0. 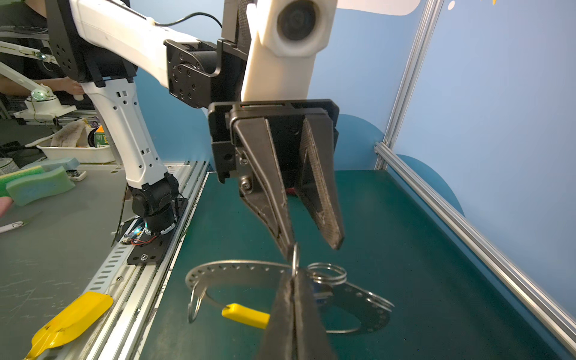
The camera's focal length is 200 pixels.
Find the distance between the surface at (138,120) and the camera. 14.5 inches
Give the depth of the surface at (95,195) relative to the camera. 23.6 inches
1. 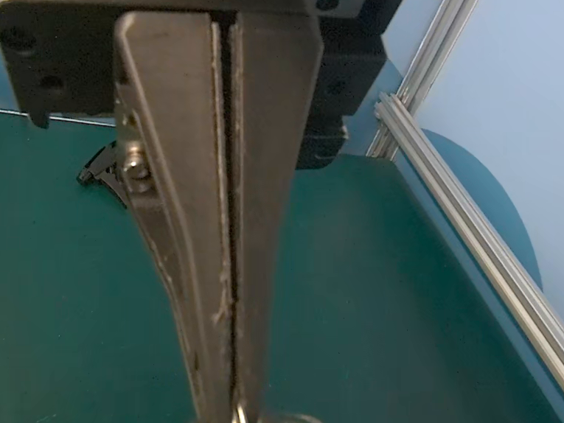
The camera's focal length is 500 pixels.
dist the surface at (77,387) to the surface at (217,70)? 16.4 inches
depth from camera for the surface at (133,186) 4.7 inches
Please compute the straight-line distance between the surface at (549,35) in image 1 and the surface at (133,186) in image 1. 27.5 inches
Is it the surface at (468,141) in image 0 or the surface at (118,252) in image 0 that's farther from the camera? The surface at (468,141) in image 0
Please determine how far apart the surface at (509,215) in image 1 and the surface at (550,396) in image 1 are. 8.3 inches
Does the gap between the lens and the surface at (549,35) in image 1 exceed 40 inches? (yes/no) No
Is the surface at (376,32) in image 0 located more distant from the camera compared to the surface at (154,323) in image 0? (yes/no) Yes
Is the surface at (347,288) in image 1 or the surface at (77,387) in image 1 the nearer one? The surface at (77,387) in image 1
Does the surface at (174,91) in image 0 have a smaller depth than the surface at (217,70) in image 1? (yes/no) No
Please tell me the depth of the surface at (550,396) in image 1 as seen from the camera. 25.3 inches
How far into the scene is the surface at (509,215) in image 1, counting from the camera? 28.3 inches
